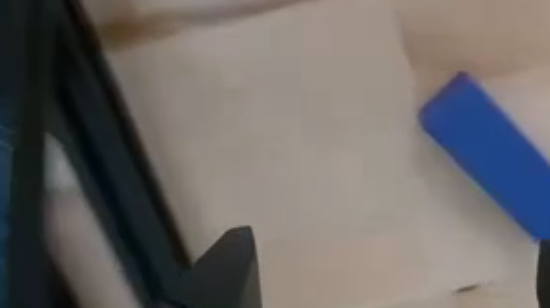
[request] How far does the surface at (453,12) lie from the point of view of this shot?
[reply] 21.7 cm
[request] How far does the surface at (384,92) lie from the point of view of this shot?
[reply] 23.2 cm
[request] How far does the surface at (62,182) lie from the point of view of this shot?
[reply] 25.0 cm
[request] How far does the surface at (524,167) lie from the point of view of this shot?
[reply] 22.1 cm
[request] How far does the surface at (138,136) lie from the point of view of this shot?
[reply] 25.2 cm
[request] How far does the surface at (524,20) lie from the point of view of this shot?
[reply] 21.3 cm
